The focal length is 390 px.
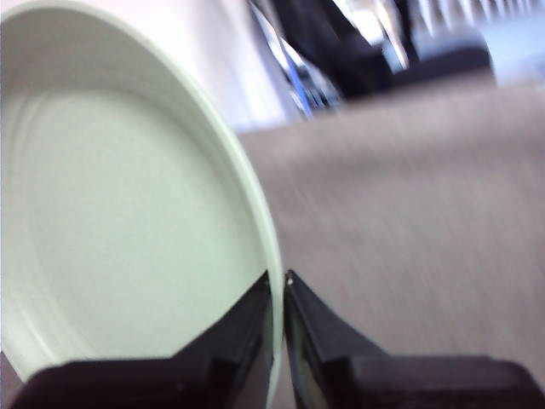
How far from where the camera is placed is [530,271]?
40.7cm

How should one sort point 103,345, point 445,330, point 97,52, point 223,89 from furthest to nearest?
point 223,89
point 445,330
point 103,345
point 97,52

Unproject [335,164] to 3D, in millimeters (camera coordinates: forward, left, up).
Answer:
(700, -103, 73)

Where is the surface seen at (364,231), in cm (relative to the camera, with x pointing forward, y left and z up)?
(54.0, -12.0, -3.7)

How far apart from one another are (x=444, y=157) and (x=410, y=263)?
0.739ft

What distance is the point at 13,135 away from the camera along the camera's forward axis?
19.3 centimetres

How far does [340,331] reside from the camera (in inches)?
3.54

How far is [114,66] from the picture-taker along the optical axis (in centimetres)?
16.3

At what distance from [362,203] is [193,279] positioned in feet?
1.475

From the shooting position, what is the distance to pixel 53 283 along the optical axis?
0.205 m

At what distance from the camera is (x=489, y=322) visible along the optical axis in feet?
1.249

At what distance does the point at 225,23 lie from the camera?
46.79 inches

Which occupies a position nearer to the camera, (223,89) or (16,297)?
(16,297)

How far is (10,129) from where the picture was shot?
0.191m

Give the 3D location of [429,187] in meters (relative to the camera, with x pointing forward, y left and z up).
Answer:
(0.564, -0.219, 0.025)

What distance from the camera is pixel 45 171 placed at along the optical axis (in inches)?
7.55

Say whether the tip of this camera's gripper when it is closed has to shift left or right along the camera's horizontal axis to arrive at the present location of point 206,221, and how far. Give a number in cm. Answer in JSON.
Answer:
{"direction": "left", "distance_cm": 3.1}

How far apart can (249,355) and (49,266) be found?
0.165 m

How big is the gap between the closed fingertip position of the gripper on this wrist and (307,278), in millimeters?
384

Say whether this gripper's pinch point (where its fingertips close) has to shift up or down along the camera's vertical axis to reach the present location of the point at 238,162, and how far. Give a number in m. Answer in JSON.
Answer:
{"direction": "up", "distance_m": 0.042}

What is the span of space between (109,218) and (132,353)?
2.63 inches

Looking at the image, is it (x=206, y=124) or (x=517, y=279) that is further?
(x=517, y=279)

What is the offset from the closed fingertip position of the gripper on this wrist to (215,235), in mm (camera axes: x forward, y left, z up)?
(31, 27, 14)

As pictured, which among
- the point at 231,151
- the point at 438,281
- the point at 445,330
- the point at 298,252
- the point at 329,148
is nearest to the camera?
the point at 231,151

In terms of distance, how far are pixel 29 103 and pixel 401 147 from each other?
0.587m

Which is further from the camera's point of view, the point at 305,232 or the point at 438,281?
the point at 305,232
